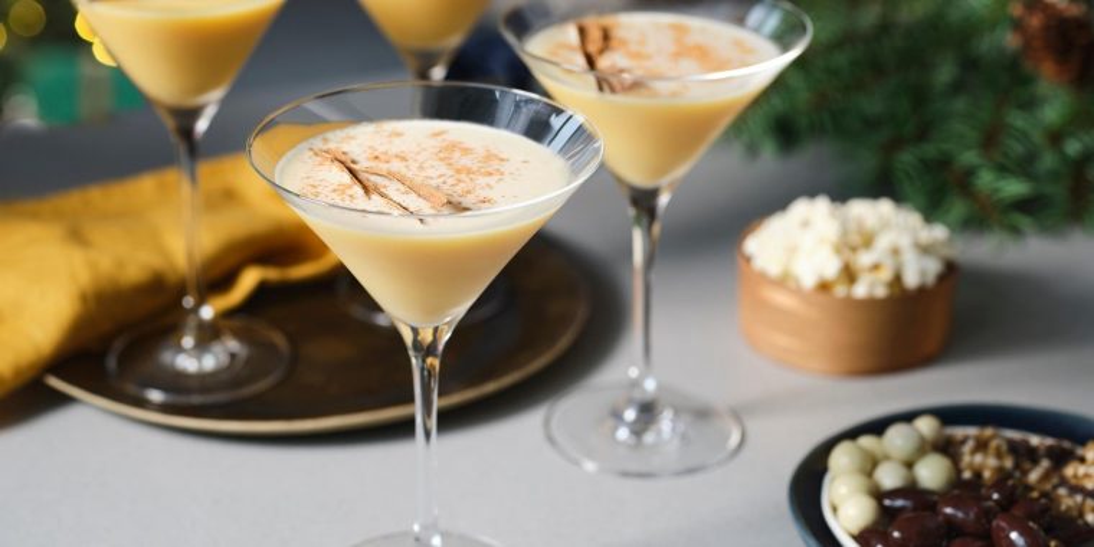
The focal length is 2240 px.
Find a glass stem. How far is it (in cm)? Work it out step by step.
Position in the image: (641, 310)
Edges: (635, 439), (647, 189)
Apparent size = √((647 - 635)² + (439 - 189)²) = 250 px
Actual size ≈ 9.4 cm
Depth = focal length × actual size / apparent size = 2240 × 9.4 / 250 = 84.2 cm
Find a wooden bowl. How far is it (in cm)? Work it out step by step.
Position in the image: (844, 323)
Edges: (740, 317), (947, 331)
Apparent size = √((947 - 740)² + (331 - 317)²) = 207 px
Actual size ≈ 8.0 cm
Depth = focal length × actual size / apparent size = 2240 × 8.0 / 207 = 86.6 cm
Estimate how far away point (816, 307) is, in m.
0.852
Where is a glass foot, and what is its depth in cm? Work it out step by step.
Position in the image: (645, 438)
Edges: (546, 426), (743, 438)
Apparent size = √((743 - 546)² + (438 - 426)²) = 197 px
Actual size ≈ 7.4 cm
Depth = focal length × actual size / apparent size = 2240 × 7.4 / 197 = 84.1 cm
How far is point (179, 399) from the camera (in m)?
0.838
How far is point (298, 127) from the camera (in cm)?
72.7
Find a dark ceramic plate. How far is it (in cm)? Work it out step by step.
Position in the image: (369, 357)
Edges: (53, 387), (585, 314)
Apparent size = √((585 - 53)² + (387 - 314)²) = 537 px
Actual size ≈ 20.7 cm
Depth = focal length × actual size / apparent size = 2240 × 20.7 / 537 = 86.3 cm
